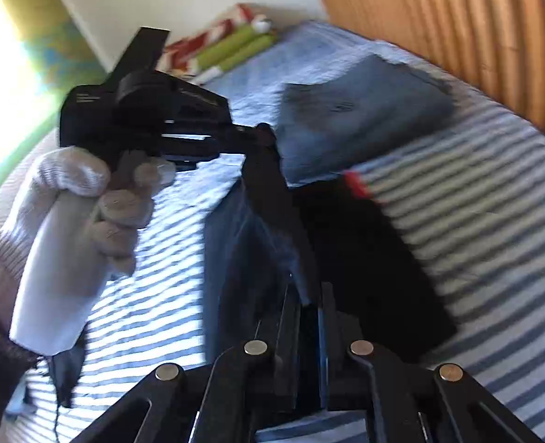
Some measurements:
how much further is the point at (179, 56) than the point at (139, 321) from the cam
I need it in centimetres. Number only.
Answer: 99.4
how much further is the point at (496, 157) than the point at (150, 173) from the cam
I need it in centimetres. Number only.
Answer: 6.3
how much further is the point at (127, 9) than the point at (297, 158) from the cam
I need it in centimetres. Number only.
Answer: 111.7
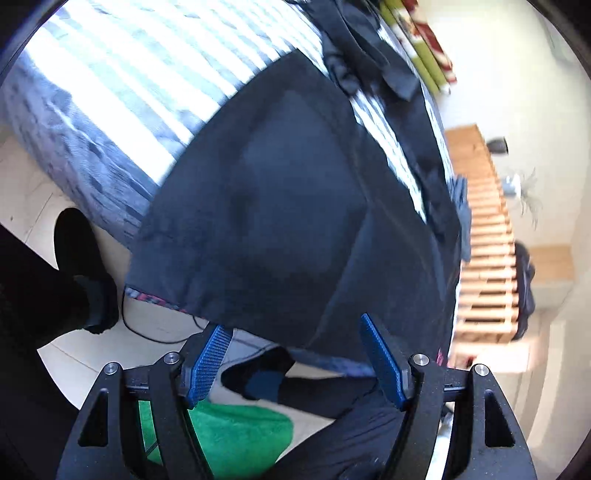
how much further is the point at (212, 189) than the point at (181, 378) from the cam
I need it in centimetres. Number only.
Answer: 5.5
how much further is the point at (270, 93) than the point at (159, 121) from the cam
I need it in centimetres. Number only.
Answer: 4.3
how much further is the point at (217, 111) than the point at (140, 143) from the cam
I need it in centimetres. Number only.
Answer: 2.8
